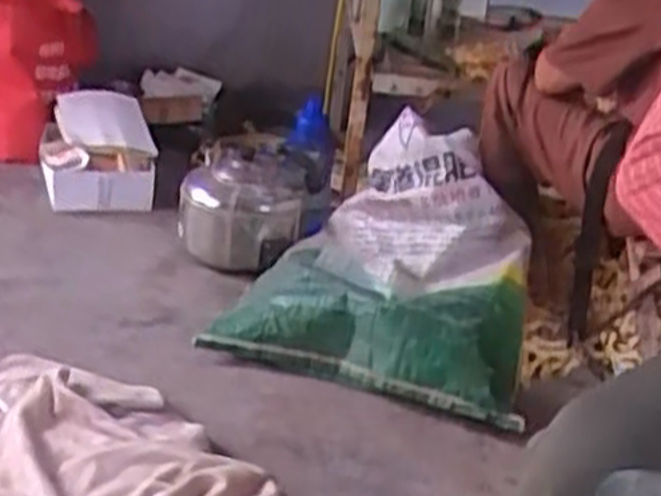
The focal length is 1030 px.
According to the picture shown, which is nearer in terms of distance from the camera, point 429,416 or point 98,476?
point 98,476

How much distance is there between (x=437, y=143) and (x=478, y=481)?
1.847 feet

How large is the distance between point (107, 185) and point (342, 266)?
485mm

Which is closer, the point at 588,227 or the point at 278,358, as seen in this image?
the point at 278,358

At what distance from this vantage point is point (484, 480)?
1.387 meters

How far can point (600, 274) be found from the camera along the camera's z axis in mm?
1754

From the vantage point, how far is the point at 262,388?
151.4cm

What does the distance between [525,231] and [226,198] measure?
48.3 centimetres

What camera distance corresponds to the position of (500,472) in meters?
1.401

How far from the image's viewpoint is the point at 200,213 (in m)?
1.733

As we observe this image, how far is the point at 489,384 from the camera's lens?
1.531 meters

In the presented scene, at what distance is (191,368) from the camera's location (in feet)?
5.016

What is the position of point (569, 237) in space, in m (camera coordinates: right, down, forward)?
(0.417, -0.019, 1.794)

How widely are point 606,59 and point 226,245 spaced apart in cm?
67.8

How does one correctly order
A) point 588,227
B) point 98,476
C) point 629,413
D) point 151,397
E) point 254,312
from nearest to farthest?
point 629,413 → point 98,476 → point 151,397 → point 254,312 → point 588,227

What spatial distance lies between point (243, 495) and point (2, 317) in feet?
1.845

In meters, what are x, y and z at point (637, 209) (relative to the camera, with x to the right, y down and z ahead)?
(0.257, -0.032, 0.862)

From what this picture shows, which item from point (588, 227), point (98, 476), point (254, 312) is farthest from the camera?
point (588, 227)

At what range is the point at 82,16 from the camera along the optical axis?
210.5cm

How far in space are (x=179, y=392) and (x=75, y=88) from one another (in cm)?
73.7

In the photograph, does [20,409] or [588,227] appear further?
[588,227]

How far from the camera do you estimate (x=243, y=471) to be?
123.5cm

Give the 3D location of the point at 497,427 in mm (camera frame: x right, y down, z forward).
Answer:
(243, 261, 1499)
